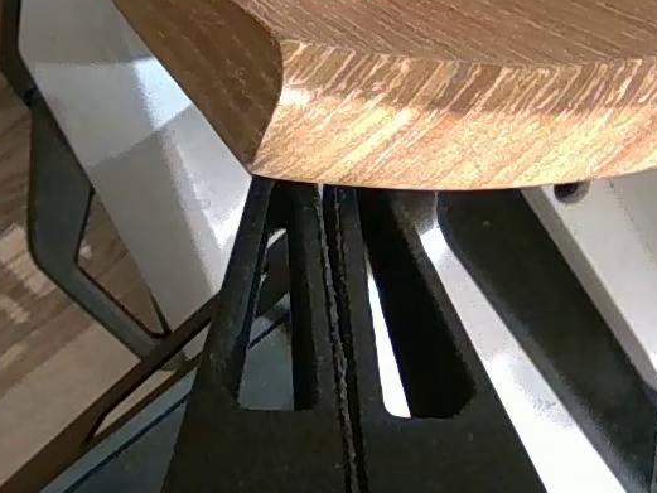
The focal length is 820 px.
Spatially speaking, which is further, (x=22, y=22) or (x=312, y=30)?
(x=22, y=22)

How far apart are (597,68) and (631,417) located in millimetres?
210

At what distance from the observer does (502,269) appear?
0.253 m

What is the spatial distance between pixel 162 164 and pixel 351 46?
0.392 meters

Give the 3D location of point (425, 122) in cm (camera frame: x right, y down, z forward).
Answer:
(1.2, -1.6, 10.8)

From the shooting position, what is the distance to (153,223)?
507 millimetres

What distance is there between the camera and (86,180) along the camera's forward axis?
19.43 inches

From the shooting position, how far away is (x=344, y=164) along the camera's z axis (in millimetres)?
107

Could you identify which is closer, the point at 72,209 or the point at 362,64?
the point at 362,64

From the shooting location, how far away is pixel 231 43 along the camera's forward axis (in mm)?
112

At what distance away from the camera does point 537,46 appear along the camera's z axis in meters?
0.127

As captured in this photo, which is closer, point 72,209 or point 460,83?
point 460,83

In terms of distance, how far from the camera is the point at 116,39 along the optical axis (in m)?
0.435

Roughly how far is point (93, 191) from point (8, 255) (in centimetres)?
30.5

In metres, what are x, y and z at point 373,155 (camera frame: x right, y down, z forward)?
(0.006, -0.012, 0.108)

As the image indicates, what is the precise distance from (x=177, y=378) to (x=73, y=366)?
0.643m

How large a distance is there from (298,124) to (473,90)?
2.6 cm

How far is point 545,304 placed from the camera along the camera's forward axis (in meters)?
0.268

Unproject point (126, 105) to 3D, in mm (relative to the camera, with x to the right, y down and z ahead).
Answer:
(-116, -81, 458)

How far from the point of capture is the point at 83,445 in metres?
0.249

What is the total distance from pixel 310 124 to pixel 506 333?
0.541 ft
